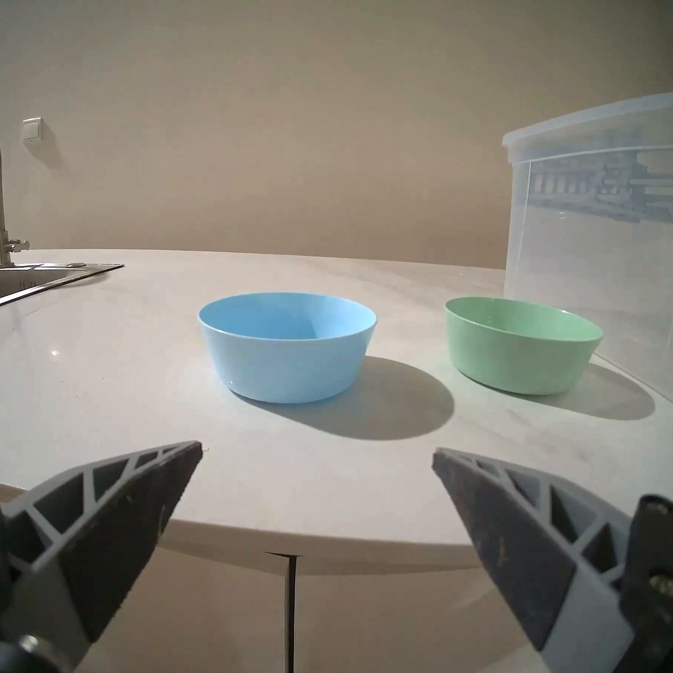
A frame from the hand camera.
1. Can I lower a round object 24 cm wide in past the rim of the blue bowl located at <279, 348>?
no
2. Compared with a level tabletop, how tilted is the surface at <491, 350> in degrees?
75
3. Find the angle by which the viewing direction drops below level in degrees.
19
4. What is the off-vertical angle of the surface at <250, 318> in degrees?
19
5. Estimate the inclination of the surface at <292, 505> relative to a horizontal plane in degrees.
0
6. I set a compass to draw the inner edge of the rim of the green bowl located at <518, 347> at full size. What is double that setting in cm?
11
